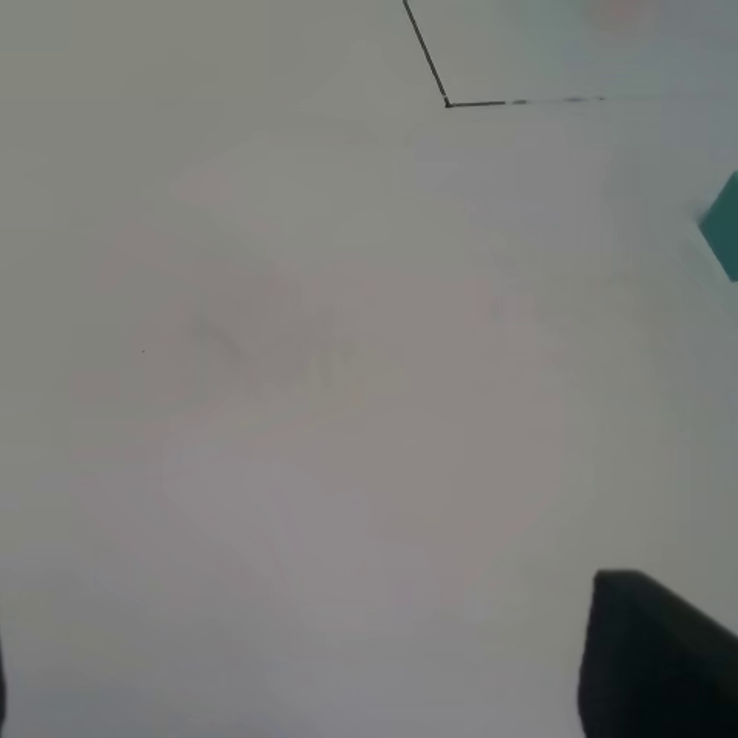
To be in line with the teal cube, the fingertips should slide 22.4 centimetres right.
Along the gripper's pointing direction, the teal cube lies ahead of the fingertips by 35.4 centimetres.
